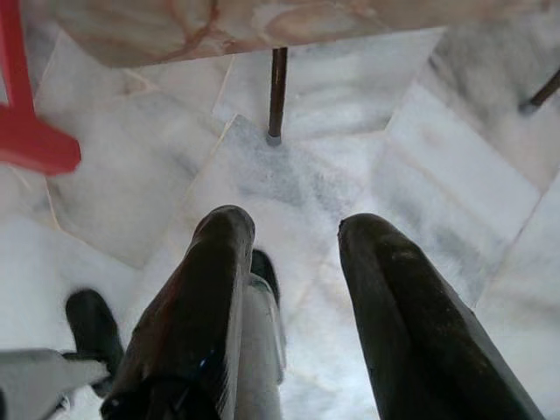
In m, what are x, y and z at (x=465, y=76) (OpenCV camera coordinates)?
(0.360, -0.235, 0.672)

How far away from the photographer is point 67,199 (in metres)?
0.653

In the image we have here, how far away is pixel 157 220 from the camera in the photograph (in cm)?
65.5

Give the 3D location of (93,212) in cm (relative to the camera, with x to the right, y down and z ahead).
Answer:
(-34.0, 2.3, 65.3)

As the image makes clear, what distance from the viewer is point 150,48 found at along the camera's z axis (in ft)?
1.190

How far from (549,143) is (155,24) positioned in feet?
2.398

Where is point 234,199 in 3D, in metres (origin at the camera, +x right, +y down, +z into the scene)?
(-0.081, -0.002, 0.659)

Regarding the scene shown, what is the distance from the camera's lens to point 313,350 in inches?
25.72

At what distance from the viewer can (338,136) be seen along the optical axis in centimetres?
66.5

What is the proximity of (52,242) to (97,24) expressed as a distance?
0.483 meters

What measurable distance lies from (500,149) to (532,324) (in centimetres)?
34.3

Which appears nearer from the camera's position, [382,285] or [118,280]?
[382,285]

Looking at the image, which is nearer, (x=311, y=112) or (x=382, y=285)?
(x=382, y=285)

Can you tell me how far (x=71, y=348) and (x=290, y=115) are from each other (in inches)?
23.22

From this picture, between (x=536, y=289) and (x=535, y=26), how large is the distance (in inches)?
19.75

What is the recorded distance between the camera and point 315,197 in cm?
66.1

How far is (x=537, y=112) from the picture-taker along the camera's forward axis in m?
0.678

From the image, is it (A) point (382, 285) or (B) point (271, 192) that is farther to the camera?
(B) point (271, 192)

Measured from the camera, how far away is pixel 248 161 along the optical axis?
0.661m

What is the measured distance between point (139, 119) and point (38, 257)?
31.5 centimetres

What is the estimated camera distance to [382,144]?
66.6cm
